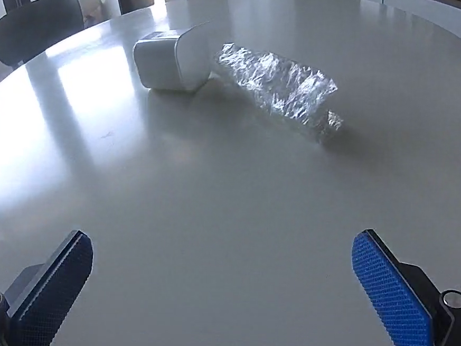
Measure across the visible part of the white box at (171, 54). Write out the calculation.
Actual size: about 6.1 cm
Edges: (168, 30), (178, 92)
Size in pixels = sqrt((178 - 168)^2 + (92 - 30)^2) = 63 px
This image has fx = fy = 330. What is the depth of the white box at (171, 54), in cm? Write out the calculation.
Depth = focal length * actual size / size in pixels = 330 * 6.1 / 63 = 32.0 cm
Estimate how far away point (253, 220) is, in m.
0.184
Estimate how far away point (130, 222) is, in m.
0.192
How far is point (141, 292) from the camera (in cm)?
15.3
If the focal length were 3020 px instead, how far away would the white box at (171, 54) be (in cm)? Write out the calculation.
Depth = focal length * actual size / size in pixels = 3020 * 6.1 / 63 = 292.4 cm
